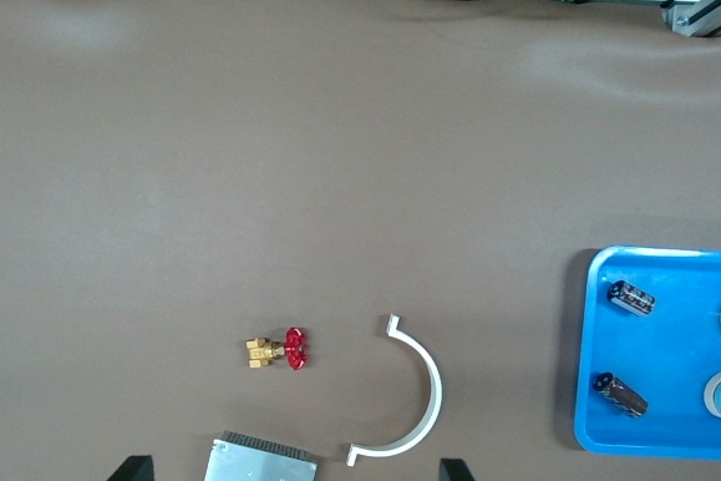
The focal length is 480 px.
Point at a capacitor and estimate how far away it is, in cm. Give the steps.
Pixel: (609, 384)
Edges: (598, 376), (643, 413)
Size in pixels = sqrt((643 - 598)^2 + (413 - 376)^2) = 58 px
True size ≈ 7.0 cm
Distance from the camera = focal length * true size / size in pixels = 480 * 7.0 / 58 = 57.9 cm
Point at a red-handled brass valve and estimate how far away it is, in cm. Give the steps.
Pixel: (263, 352)
Edges: (249, 356), (306, 346)
Size in pixels = sqrt((306 - 249)^2 + (356 - 346)^2) = 58 px
True size ≈ 7.3 cm
Distance from the camera = focal length * true size / size in pixels = 480 * 7.3 / 58 = 60.4 cm
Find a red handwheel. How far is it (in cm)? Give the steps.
Pixel: (295, 339)
Edges: (296, 328), (296, 369)
Size in pixels = 369 - 328 = 41 px
True size ≈ 4.9 cm
Distance from the camera = focal length * true size / size in pixels = 480 * 4.9 / 41 = 57.4 cm
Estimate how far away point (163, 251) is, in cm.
61.2
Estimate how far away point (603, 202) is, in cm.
61.9
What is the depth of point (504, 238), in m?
0.619
